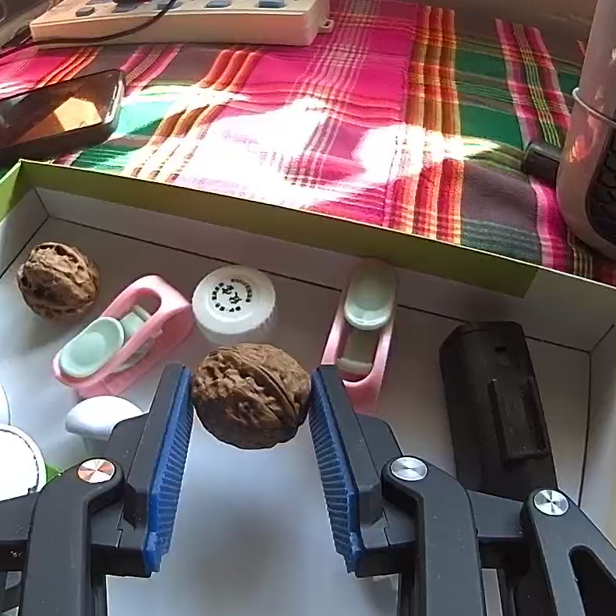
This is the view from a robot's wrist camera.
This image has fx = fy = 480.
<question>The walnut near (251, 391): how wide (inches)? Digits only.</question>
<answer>1.1</answer>
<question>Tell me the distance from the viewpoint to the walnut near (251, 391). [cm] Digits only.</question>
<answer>10.6</answer>
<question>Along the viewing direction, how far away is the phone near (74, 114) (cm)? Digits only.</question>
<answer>25.8</answer>
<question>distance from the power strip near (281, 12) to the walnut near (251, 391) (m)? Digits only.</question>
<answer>0.271</answer>
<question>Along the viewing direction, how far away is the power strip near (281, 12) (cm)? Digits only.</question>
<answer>29.2</answer>
